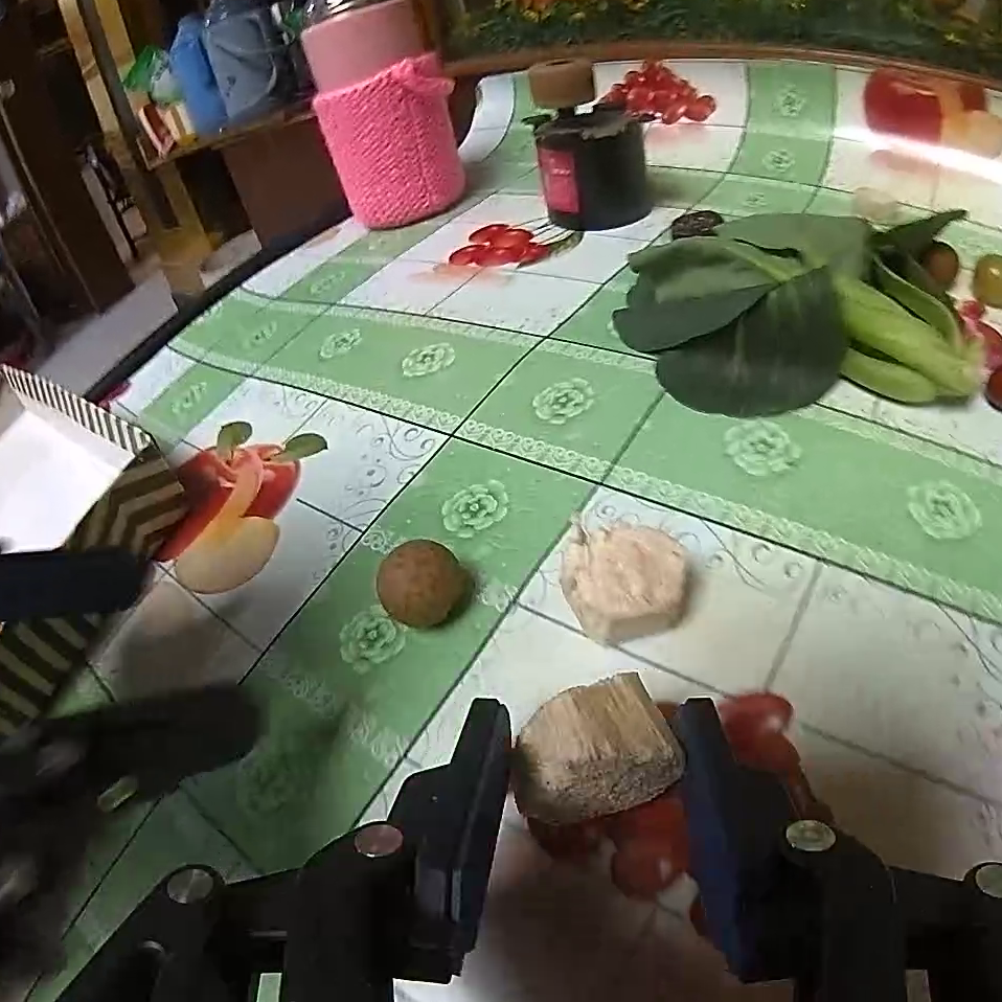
If a finger tracing straight across the picture must touch the tan ball at (423, 584) before the tan chunk at (597, 749), does it start from the right or left?
A: left
B: right
Answer: A
If the robot finishes with the tan chunk at (597, 749) and moves on to the tan ball at (423, 584), is its sideways motion in the image to the right or left?
A: right
B: left
Answer: B
If someone said the tan ball at (423, 584) is farther from the camera than the tan chunk at (597, 749), would they be right or wrong?
A: right
B: wrong
Answer: A
In OpenGL-style texture coordinates with v = 0 at the bottom of the image, which has the smaller v, the tan chunk at (597, 749) or the tan ball at (423, 584)?
A: the tan ball
B: the tan chunk
Answer: B
